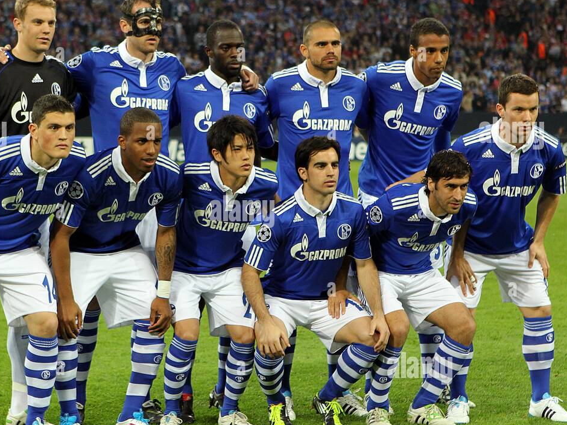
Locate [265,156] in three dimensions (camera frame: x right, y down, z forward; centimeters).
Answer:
(-14, -41, 673)

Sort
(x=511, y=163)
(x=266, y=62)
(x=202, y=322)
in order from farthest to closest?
(x=266, y=62), (x=202, y=322), (x=511, y=163)

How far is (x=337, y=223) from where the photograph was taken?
552 centimetres

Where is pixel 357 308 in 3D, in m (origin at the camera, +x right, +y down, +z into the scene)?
(0.46, 0.59, 5.61)

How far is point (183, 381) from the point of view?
5484 millimetres

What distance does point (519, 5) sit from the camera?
33.5 m

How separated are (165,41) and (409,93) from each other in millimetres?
24417

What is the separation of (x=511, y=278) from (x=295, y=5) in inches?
1095

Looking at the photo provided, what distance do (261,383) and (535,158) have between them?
7.47 ft

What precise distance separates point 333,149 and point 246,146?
517 mm

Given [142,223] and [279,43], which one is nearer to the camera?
[142,223]

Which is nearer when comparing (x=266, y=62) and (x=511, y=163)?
(x=511, y=163)

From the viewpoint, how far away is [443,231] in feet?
18.8

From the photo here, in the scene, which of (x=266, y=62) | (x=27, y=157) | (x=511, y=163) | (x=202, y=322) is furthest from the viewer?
(x=266, y=62)

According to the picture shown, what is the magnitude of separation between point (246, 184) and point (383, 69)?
1.45 m

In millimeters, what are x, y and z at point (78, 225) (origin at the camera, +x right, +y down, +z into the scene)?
(-1180, 72, 5182)

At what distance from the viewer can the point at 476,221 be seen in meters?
5.96

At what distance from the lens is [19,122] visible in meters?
5.65

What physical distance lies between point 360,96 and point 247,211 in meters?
1.25

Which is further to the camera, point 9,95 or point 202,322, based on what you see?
point 202,322

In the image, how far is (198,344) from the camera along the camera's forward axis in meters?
7.92

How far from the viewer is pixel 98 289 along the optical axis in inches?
213

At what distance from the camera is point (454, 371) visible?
5637 mm
